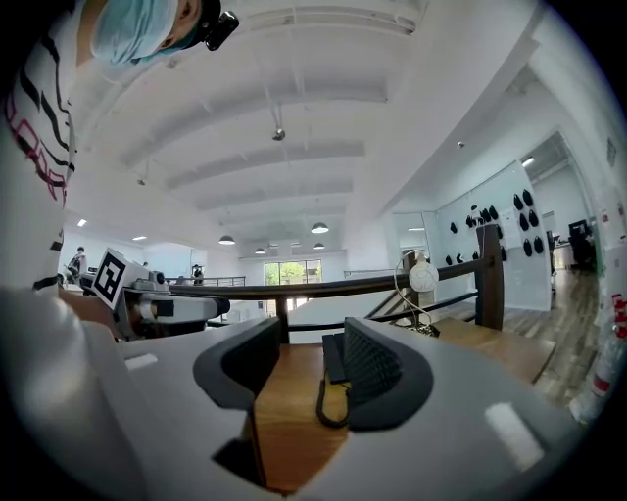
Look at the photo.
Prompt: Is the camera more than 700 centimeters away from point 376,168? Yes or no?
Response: no

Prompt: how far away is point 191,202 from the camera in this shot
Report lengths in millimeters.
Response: 4119 millimeters

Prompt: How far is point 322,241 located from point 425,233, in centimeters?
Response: 430.6 centimeters

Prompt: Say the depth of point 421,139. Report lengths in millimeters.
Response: 1366 millimeters

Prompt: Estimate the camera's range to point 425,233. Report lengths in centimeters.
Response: 346.4 centimeters

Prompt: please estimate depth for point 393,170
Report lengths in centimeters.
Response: 225.3 centimeters

